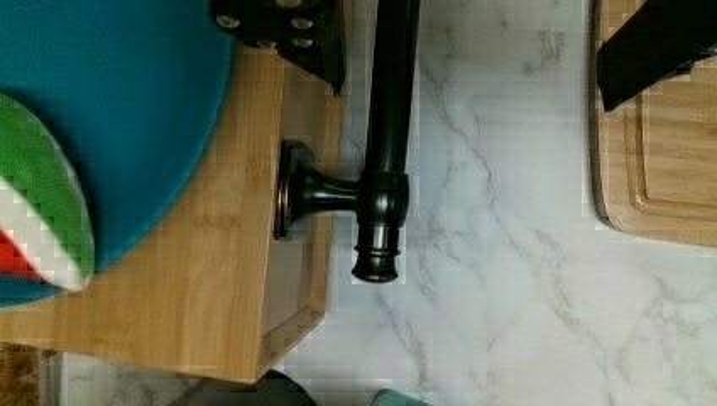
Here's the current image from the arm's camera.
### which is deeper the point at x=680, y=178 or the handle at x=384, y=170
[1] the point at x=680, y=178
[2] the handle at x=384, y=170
[1] the point at x=680, y=178

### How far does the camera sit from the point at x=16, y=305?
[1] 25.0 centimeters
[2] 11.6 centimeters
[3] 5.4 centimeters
[1] 25.0 centimeters

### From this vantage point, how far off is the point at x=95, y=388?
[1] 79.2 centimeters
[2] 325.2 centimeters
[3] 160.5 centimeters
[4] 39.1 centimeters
[4] 39.1 centimeters

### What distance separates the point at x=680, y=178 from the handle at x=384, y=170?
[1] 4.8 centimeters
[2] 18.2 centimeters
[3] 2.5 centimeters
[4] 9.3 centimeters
[2] 18.2 centimeters

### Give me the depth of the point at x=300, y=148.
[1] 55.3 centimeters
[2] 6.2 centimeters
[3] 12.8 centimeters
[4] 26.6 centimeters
[4] 26.6 centimeters

